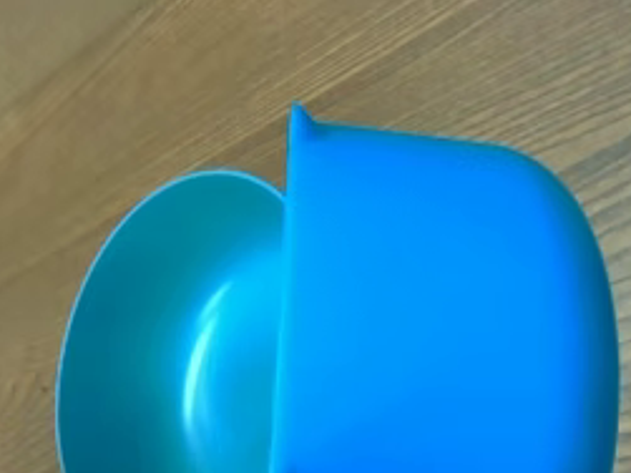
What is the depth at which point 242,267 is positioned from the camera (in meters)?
0.393

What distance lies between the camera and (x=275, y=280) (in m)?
0.385

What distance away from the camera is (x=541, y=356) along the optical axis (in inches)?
3.95

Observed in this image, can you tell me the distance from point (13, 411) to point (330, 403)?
1.782ft

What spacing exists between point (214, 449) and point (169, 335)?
0.198ft

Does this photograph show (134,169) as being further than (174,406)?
Yes

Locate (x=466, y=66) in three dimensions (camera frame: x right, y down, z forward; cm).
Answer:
(7.3, -8.2, 40.6)

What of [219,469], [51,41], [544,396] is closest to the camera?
[544,396]

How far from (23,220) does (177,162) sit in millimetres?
181

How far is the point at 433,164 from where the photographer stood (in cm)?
11.3

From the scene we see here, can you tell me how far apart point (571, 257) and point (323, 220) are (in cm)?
3.4

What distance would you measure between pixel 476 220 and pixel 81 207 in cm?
52.1

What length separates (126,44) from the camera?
1.999ft

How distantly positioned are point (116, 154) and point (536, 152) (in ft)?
1.051

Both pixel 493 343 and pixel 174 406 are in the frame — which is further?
pixel 174 406

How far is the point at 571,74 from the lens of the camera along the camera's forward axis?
1.208 feet

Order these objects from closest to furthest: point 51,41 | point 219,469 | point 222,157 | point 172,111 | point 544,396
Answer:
point 544,396
point 219,469
point 222,157
point 172,111
point 51,41

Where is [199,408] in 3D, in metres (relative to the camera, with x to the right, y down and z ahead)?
(-0.057, 0.085, 0.397)

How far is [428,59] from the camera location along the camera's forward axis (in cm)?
42.2

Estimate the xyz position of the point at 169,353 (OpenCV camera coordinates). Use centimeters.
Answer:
(-7.3, 5.8, 40.2)

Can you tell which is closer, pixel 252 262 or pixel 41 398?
pixel 252 262

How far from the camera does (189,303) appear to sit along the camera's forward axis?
0.401 meters

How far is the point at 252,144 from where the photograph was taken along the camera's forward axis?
49.0 cm
